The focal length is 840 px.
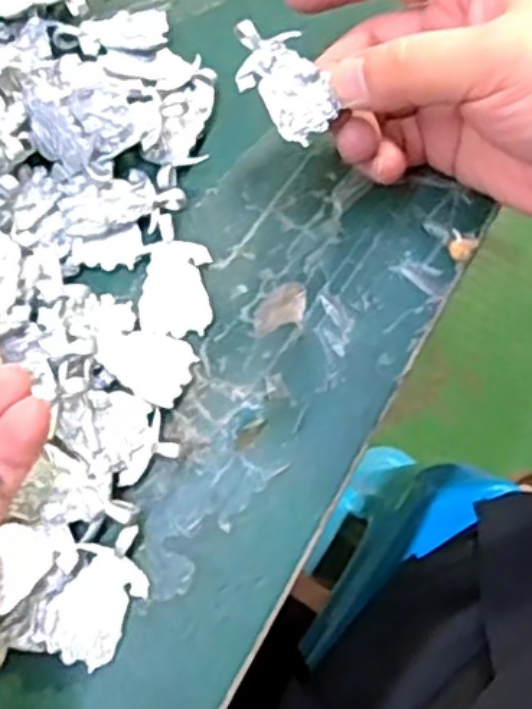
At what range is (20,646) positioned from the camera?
270 mm

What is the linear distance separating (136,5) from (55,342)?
14.6cm

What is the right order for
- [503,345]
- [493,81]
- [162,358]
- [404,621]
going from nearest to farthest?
[493,81] → [162,358] → [404,621] → [503,345]

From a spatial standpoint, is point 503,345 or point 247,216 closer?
point 247,216

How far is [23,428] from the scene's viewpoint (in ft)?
0.770

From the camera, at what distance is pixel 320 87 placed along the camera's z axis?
10.37 inches

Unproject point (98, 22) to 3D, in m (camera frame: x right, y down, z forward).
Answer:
(-0.065, -0.129, 0.321)

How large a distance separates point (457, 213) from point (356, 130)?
55mm

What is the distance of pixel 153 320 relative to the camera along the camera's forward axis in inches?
11.58

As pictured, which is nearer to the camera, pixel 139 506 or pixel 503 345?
pixel 139 506

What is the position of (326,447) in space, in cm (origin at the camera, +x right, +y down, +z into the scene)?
(2.0, 3.1, 28.4)

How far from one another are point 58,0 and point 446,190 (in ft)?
0.550

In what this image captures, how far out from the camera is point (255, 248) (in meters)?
0.302

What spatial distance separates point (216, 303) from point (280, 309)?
0.022 meters

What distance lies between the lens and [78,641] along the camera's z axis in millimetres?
268

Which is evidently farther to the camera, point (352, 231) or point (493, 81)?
point (352, 231)

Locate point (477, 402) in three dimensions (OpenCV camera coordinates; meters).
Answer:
(0.259, 0.059, 1.021)

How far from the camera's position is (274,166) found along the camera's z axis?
0.311 metres

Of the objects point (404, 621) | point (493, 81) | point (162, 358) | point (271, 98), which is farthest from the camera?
point (404, 621)

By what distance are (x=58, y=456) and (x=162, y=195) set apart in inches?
3.90

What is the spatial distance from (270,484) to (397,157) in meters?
0.117

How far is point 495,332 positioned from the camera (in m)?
1.026

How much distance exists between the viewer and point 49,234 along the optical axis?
30.3 cm
